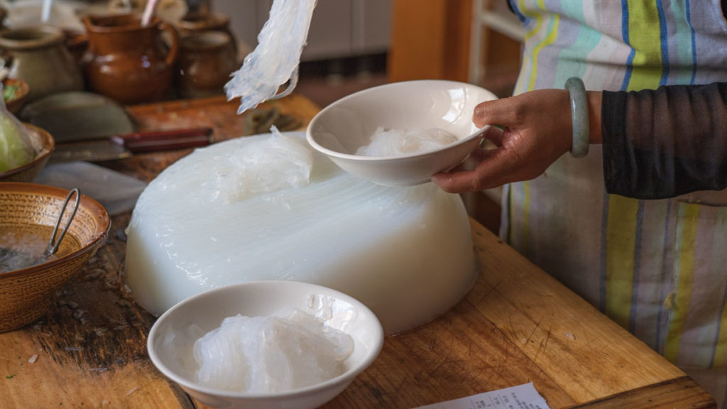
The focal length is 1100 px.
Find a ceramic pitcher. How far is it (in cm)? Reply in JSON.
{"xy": [128, 57], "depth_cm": 152.0}
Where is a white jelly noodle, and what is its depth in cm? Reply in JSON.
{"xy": [297, 231], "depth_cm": 101.1}
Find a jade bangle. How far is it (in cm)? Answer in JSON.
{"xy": [578, 116], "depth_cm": 97.9}
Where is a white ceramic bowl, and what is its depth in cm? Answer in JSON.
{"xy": [400, 115], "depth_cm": 108.7}
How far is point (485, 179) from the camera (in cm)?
99.0
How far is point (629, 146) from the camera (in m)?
0.97
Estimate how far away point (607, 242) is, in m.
1.15
